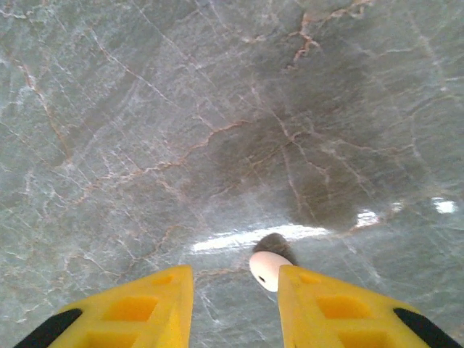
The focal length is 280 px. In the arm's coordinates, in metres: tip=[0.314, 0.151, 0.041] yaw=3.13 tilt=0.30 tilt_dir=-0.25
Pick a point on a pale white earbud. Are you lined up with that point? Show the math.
Pale white earbud: at (264, 262)
Going straight down, the gripper lands at: (253, 235)
Error right in the picture ~ 0.006 m
Error up in the picture ~ -0.008 m
Picture right, in the arm's axes = (cos(yaw), sin(yaw)) = (cos(3.13), sin(3.13)) = (-1.000, 0.012)
Picture up, in the arm's axes = (-sin(yaw), cos(yaw)) = (-0.012, -1.000)
Move = error right * picture right + error up * picture up = 0.006 * (-1.000, 0.012) + (-0.008) * (-0.012, -1.000) = (-0.006, 0.008) m
Target = tip + move = (0.314, 0.151) + (-0.006, 0.008) = (0.308, 0.159) m
Length of the move = sqrt((-0.006)**2 + 0.008**2) = 0.010 m
Lined up (within 0.02 m)? 0.010 < 0.02, so yes
